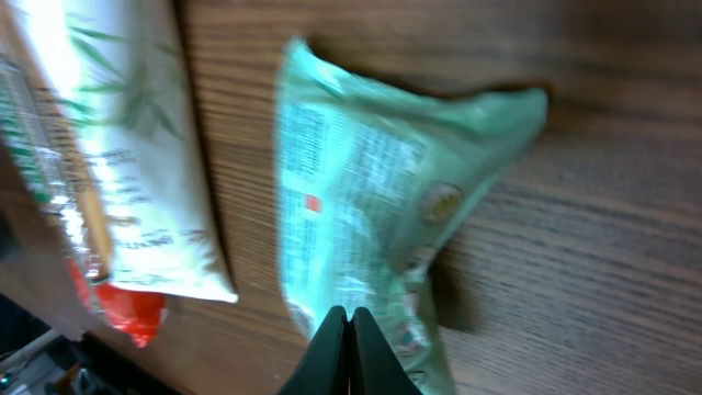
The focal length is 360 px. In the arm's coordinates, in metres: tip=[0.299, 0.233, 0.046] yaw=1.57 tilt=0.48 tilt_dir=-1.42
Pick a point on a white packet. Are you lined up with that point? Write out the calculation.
White packet: pixel (103, 47)
Going straight down, the gripper lands at: (373, 286)
Offset right in the image ≈ -0.103 m
Offset up in the image ≈ 0.063 m
Image right, in the arm's axes = (cos(yaw), sin(yaw)) = (cos(1.57), sin(1.57)) = (0.001, 1.000)
Image up, in the arm's axes = (-sin(yaw), cos(yaw)) = (-1.000, 0.001)
Move = offset right × image right + offset up × image up = -0.103 × (0.001, 1.000) + 0.063 × (-1.000, 0.001) = (-0.063, -0.103) m
Goal = tip + move = (0.299, 0.233) + (-0.063, -0.103) = (0.236, 0.130) m
Distance to move = √((-0.063)² + (-0.103)²) = 0.121 m
Lined up (within 0.02 m)? 0.121 ≥ 0.02, so no
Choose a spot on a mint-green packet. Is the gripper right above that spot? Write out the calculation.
Mint-green packet: pixel (393, 155)
Going straight down, the gripper lands at: (373, 286)
Offset right in the image ≈ 0.000 m
Offset up in the image ≈ 0.039 m
Image right, in the arm's axes = (cos(yaw), sin(yaw)) = (cos(1.57), sin(1.57)) = (0.001, 1.000)
Image up, in the arm's axes = (-sin(yaw), cos(yaw)) = (-1.000, 0.001)
Move = offset right × image right + offset up × image up = 0.000 × (0.001, 1.000) + 0.039 × (-1.000, 0.001) = (-0.039, 0.000) m
Goal = tip + move = (0.299, 0.233) + (-0.039, 0.000) = (0.260, 0.233) m
Distance to move = √((-0.039)² + 0.000²) = 0.039 m
Lined up (within 0.02 m)? 0.039 ≥ 0.02, so no
